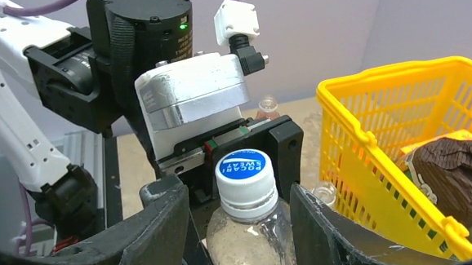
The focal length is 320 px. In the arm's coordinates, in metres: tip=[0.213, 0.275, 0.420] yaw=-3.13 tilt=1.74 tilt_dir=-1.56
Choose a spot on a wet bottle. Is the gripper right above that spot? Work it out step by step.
Wet bottle: at (249, 231)
Spot straight below the gripper: (238, 204)
Gap right in the image ≈ 0.006 m
Gap up in the image ≈ -0.001 m
Image right, in the arm's axes = (cos(yaw), sin(yaw)) = (cos(-3.13), sin(-3.13)) = (-1.000, -0.012)
Image up, in the arm's axes = (-sin(yaw), cos(yaw)) = (0.012, -1.000)
Move = gap right · image right + gap up · image up = 0.006 · (-1.000, -0.012) + (-0.001) · (0.012, -1.000) = (-0.006, 0.001) m
New position = tip + move = (0.213, 0.275) + (-0.006, 0.001) = (0.207, 0.276) m
Distance to move = √((-0.006)² + 0.001²) = 0.006 m
Lined up (within 0.02 m)? 0.006 < 0.02, so yes
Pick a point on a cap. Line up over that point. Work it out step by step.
Cap: at (246, 182)
Spot straight below the gripper: (238, 204)
Gap right in the image ≈ 0.004 m
Gap up in the image ≈ 0.005 m
Image right, in the arm's axes = (cos(yaw), sin(yaw)) = (cos(-3.13), sin(-3.13)) = (-1.000, -0.012)
Image up, in the arm's axes = (-sin(yaw), cos(yaw)) = (0.012, -1.000)
Move = gap right · image right + gap up · image up = 0.004 · (-1.000, -0.012) + 0.005 · (0.012, -1.000) = (-0.004, -0.005) m
New position = tip + move = (0.213, 0.275) + (-0.004, -0.005) = (0.209, 0.270) m
Distance to move = √((-0.004)² + (-0.005)²) = 0.006 m
Lined up to begin with (within 0.02 m)? 0.006 < 0.02, so yes
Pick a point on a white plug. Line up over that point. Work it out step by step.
White plug: at (235, 17)
Spot straight below the gripper: (238, 204)
Gap right in the image ≈ 0.000 m
Gap up in the image ≈ 0.061 m
Image right, in the arm's axes = (cos(yaw), sin(yaw)) = (cos(-3.13), sin(-3.13)) = (-1.000, -0.012)
Image up, in the arm's axes = (-sin(yaw), cos(yaw)) = (0.012, -1.000)
Move = gap right · image right + gap up · image up = 0.000 · (-1.000, -0.012) + 0.061 · (0.012, -1.000) = (0.001, -0.061) m
New position = tip + move = (0.213, 0.275) + (0.001, -0.061) = (0.214, 0.214) m
Distance to move = √(0.001² + (-0.061)²) = 0.061 m
Lined up to begin with (within 0.02 m)? 0.061 ≥ 0.02, so no
